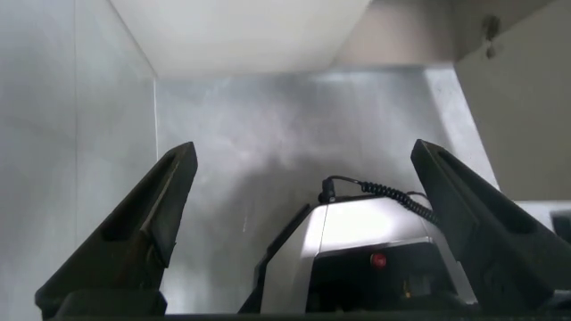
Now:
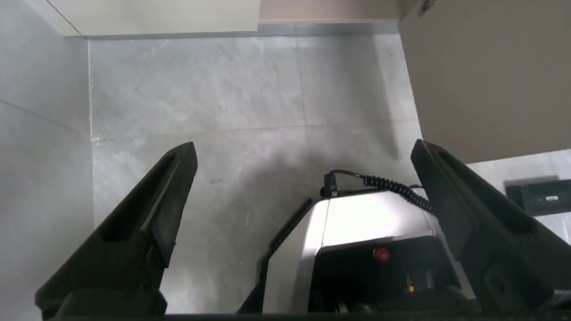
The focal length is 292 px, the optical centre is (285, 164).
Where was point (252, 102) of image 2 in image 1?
[312, 138]
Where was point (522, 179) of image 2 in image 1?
[566, 209]
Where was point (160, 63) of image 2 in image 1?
[223, 100]
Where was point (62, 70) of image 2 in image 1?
[141, 115]
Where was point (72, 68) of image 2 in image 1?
[146, 110]
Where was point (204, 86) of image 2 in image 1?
[266, 123]
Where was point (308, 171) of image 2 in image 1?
hidden
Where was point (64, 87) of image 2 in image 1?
[142, 131]
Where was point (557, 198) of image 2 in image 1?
out of view
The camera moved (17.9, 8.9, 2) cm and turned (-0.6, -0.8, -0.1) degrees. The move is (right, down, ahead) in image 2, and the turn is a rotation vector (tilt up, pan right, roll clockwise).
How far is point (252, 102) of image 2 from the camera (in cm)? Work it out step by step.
Match in image 1: (312, 138)
Lens distortion: small
Without the rotation = (312, 138) rotated by (0.6, 0.8, 0.1) degrees = (316, 135)
Shift in x = 316 − 252 = 64 px
Pixels from centre = 316 − 285 = 31 px
Depth = (focal length × move right − pixels from centre × move ahead) / shift = (292 × 17.9 − 31 × 2) / 64 = (5226.8 − 62) / 64 = 5164.8 / 64 = 80.7 cm
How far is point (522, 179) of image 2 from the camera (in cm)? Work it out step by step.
Match in image 1: (566, 209)
Lens distortion: small
Without the rotation = (566, 209) rotated by (0.6, 0.8, 0.1) degrees = (573, 207)
Shift in x = 573 − 522 = 51 px
Pixels from centre = 573 − 285 = 288 px
Depth = (focal length × move right − pixels from centre × move ahead) / shift = (292 × 17.9 − 288 × 2) / 51 = (5226.8 − 576) / 51 = 4650.8 / 51 = 91.2 cm
